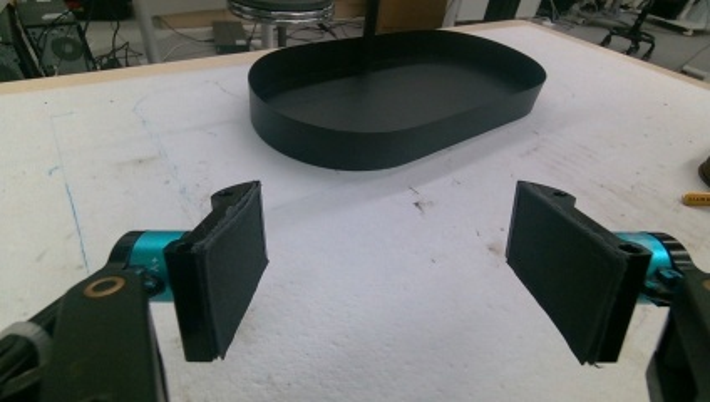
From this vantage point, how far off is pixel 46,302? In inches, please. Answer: I'd estimate 6.1 in.
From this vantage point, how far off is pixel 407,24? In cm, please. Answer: 242.2 cm.
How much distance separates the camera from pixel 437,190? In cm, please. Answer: It's 24.4 cm away.
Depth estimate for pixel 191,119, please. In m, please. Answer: Approximately 0.278 m.
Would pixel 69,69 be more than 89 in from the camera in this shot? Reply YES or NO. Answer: NO
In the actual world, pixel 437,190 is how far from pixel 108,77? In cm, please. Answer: I'd say 29.7 cm.
